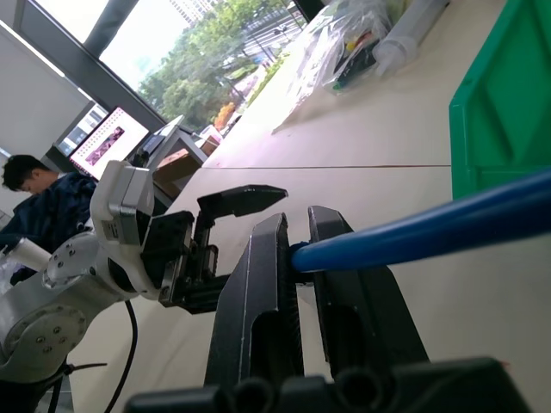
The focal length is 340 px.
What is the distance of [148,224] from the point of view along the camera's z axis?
240 millimetres

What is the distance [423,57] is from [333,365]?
0.46 meters

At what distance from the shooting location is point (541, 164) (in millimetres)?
219

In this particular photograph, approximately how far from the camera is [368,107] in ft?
1.40

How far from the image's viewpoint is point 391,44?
1.377ft

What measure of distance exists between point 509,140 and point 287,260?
8.20 inches

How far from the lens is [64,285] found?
0.25 meters

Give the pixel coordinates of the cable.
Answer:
(430,228)

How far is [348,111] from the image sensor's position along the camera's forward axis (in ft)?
1.49

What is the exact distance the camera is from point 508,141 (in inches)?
8.42

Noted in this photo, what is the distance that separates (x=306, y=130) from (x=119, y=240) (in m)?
0.34

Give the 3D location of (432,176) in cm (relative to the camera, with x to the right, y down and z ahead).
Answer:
(13.3, -2.4, 27.8)

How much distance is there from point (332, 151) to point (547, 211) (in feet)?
1.21

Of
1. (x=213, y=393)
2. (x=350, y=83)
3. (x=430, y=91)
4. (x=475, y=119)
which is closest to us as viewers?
(x=213, y=393)

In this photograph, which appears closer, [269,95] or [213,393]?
[213,393]

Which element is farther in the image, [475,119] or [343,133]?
[343,133]

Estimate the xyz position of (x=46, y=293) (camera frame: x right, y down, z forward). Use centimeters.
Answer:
(-16.9, 6.6, 25.3)

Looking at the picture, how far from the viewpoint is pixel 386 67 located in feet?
1.43
